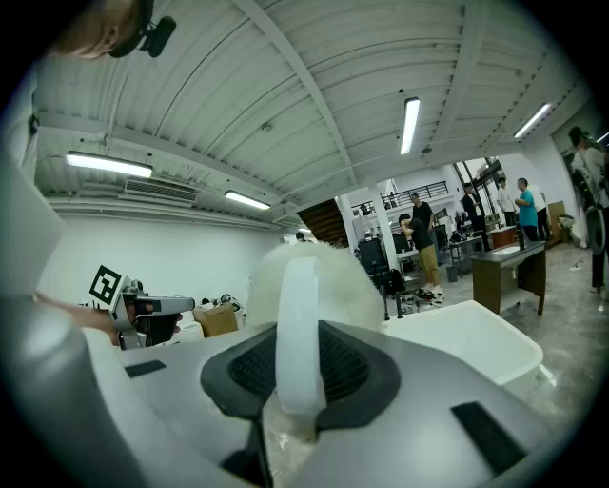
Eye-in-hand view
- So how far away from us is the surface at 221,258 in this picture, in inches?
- Estimated at 120.8 in.
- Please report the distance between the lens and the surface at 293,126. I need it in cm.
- I'd estimate 154.3 cm.
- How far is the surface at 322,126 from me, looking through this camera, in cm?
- Approximately 161.4 cm.
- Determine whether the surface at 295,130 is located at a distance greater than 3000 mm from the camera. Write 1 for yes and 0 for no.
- 0
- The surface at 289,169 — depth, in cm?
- It's about 246.4 cm away.
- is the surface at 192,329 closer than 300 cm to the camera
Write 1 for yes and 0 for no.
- 1
